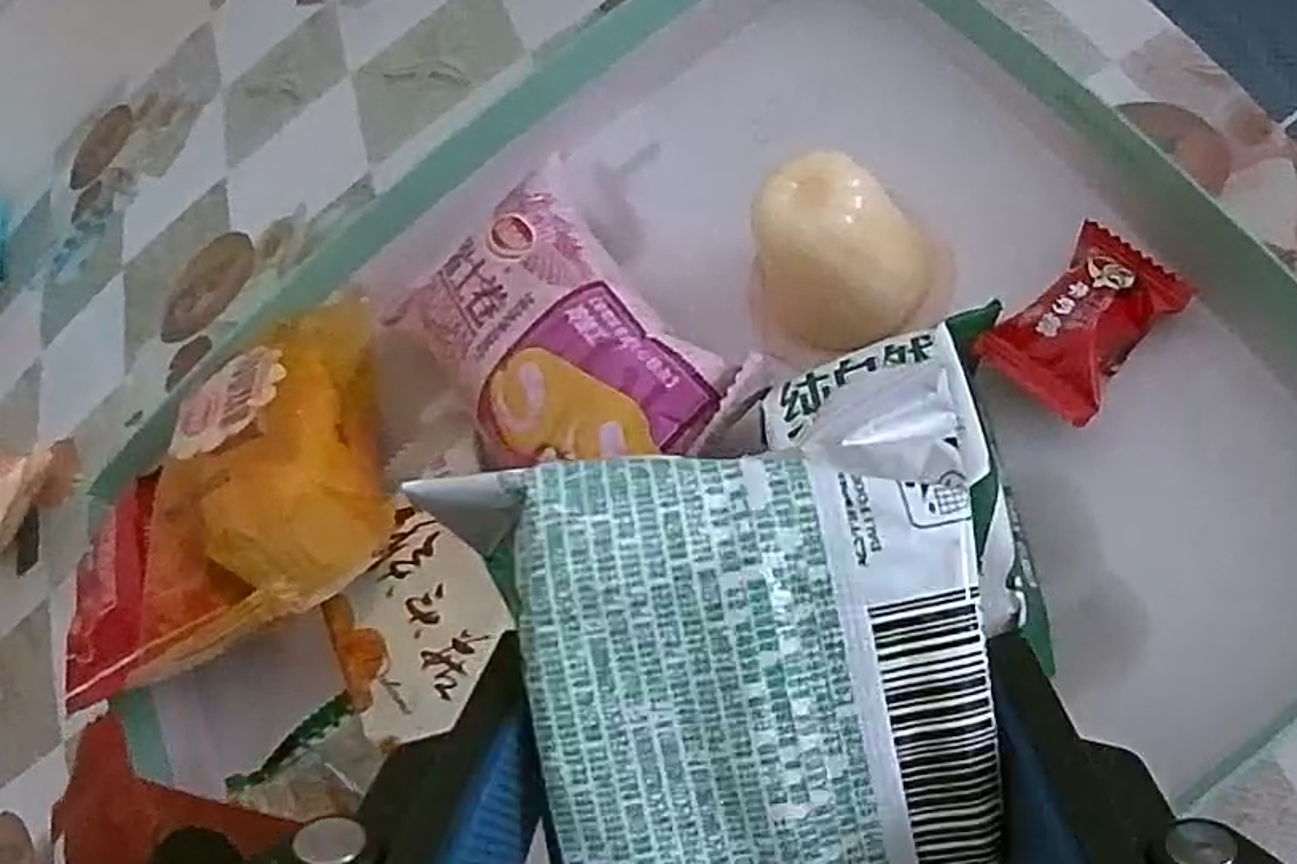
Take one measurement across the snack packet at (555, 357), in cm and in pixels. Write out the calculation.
Actual size ≈ 4.5 cm
Edges: (476, 425), (634, 291)
Apparent size = sqrt((634 - 476)^2 + (425 - 291)^2) = 207 px
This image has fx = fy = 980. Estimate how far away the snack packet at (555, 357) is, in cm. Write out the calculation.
Depth = focal length * actual size / apparent size = 980 * 4.5 / 207 = 21.3 cm
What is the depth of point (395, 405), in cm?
24.8
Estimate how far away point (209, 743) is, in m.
0.243
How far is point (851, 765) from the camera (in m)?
0.098
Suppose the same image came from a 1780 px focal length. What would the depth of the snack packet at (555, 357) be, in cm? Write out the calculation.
Depth = focal length * actual size / apparent size = 1780 * 4.5 / 207 = 38.7 cm
